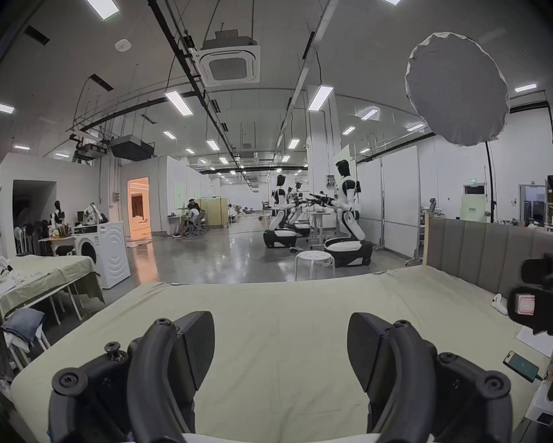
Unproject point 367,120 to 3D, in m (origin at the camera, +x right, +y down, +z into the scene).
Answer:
(4.019, -4.600, 7.071)

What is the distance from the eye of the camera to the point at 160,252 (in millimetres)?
3938

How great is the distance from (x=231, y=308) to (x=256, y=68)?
3482 mm

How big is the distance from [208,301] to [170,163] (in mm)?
7340

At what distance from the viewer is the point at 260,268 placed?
285.7 centimetres

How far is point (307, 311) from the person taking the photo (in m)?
0.713

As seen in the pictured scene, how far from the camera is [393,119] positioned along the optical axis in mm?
6824

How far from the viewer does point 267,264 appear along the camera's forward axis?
3.077 metres

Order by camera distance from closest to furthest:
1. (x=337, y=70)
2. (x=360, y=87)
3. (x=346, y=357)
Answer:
(x=346, y=357)
(x=337, y=70)
(x=360, y=87)

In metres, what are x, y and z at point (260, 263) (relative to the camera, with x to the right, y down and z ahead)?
(-0.266, 0.708, 3.098)

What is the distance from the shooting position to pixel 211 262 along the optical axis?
327.6 centimetres

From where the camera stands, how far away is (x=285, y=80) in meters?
5.271

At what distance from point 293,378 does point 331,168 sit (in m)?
6.442

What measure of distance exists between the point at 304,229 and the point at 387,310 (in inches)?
176.39

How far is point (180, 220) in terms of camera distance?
6730 mm

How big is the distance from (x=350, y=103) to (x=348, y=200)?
20.695ft

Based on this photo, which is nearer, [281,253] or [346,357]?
[346,357]

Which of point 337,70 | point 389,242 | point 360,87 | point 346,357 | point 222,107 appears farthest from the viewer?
point 222,107

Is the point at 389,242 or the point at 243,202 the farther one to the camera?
the point at 243,202

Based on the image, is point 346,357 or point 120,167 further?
point 120,167

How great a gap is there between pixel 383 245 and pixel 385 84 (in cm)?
578.5

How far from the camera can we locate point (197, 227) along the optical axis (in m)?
6.659

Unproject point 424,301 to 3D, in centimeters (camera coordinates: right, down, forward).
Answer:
(68.4, 35.7, 63.7)
